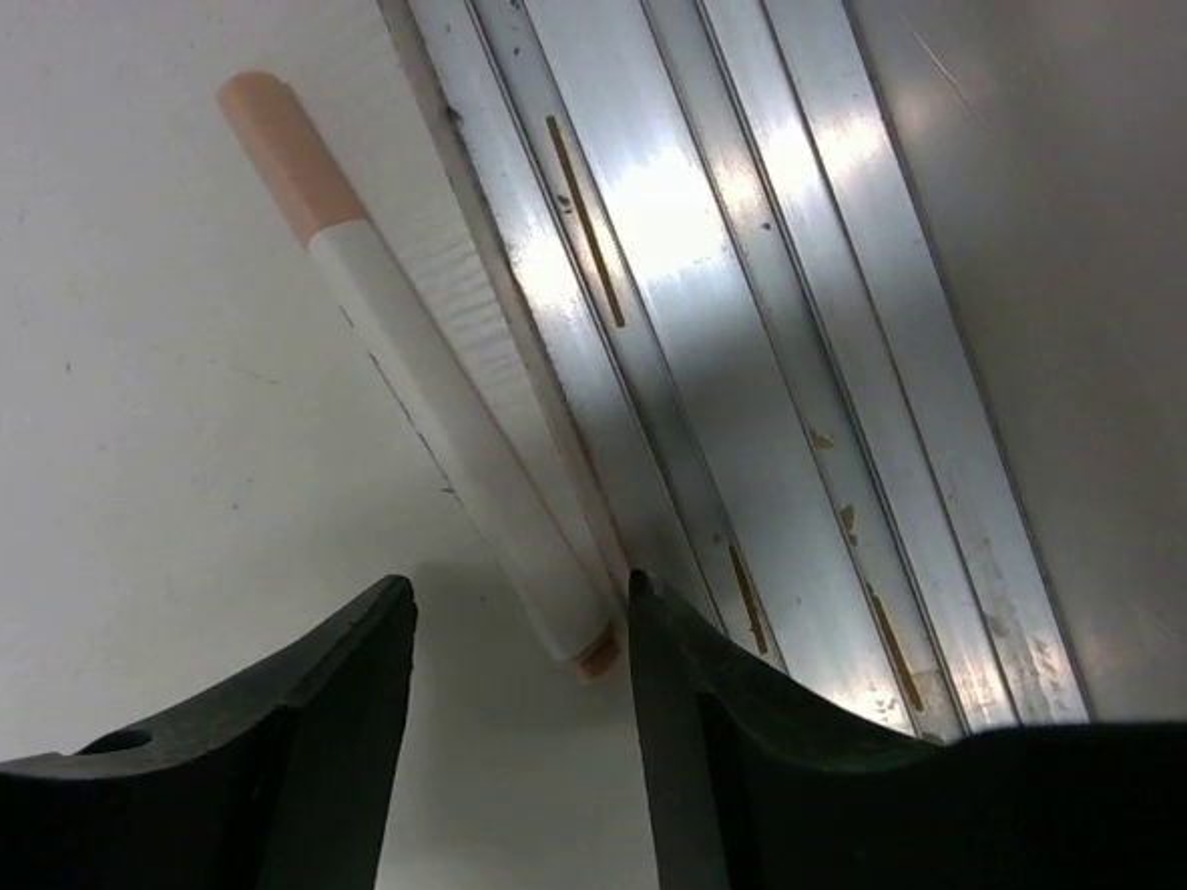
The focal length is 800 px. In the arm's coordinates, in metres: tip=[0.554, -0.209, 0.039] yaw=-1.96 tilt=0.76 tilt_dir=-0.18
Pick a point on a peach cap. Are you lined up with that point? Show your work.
Peach cap: at (292, 155)
Spot straight below the gripper: (528, 581)
Error right in the picture: about -0.041 m
Error up in the picture: about 0.079 m
Picture right, in the arm's axes = (cos(yaw), sin(yaw)) = (cos(-1.96), sin(-1.96)) = (-0.379, -0.925)
Picture up, in the arm's axes = (-sin(yaw), cos(yaw)) = (0.925, -0.379)
Move = error right * picture right + error up * picture up = -0.041 * (-0.379, -0.925) + 0.079 * (0.925, -0.379) = (0.089, 0.008) m
Target = tip + move = (0.554, -0.209) + (0.089, 0.008) = (0.643, -0.201) m
Distance to move = sqrt(0.089^2 + 0.008^2) = 0.089 m
Lined up (within 0.02 m)? 0.089 >= 0.02, so no
